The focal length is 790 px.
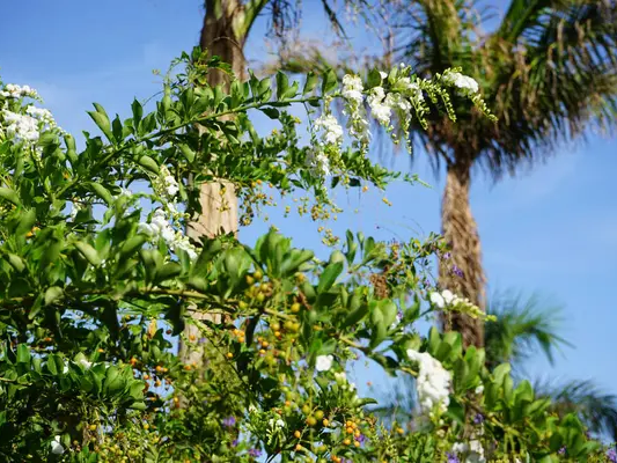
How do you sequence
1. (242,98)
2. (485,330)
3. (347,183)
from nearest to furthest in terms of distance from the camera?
(242,98), (347,183), (485,330)

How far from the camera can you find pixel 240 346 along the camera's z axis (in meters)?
2.05

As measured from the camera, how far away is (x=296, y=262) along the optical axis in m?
1.45

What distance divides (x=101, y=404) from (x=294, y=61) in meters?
7.16

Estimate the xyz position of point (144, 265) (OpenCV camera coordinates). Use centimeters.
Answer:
(-30, 6, 146)

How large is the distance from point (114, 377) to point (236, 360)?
303 mm

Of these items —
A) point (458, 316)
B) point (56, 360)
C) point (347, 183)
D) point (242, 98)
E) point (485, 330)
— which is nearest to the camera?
point (56, 360)

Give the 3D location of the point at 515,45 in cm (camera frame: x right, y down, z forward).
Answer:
(239, -214, 911)

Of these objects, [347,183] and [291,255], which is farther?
[347,183]

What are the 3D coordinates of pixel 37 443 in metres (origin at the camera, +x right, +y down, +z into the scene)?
(-0.75, 0.59, 2.17)

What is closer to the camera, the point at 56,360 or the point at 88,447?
the point at 56,360

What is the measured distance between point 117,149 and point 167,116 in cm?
18

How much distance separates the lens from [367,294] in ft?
5.69

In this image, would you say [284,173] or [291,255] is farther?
[284,173]

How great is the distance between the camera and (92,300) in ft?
5.41

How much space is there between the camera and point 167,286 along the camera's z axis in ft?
5.13

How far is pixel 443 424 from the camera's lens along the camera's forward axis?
147 cm

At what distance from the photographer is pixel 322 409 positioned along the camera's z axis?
2088 millimetres

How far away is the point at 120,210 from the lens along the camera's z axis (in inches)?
67.7

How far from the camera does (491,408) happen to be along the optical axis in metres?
1.46

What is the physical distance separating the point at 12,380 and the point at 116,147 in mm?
665

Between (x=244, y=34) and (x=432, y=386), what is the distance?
3182 mm

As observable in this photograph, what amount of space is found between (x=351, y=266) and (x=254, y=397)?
1.35 ft
